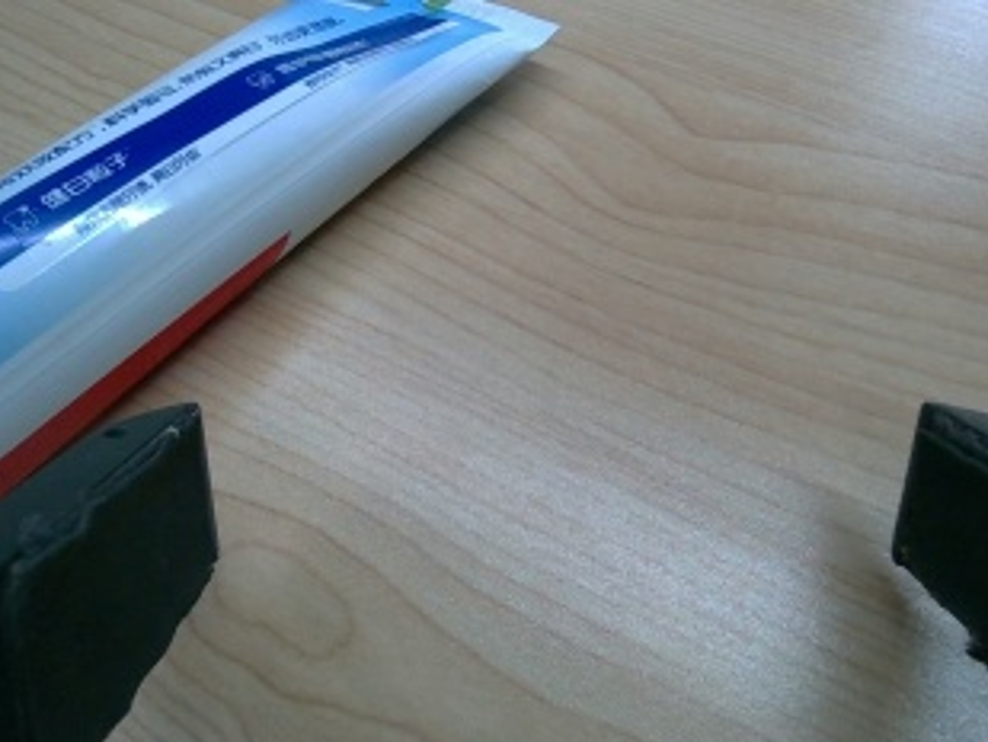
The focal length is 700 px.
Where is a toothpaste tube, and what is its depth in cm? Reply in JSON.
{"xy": [135, 206], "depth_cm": 11.2}
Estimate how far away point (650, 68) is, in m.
0.159
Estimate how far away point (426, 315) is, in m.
0.131
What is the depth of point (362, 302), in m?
0.134
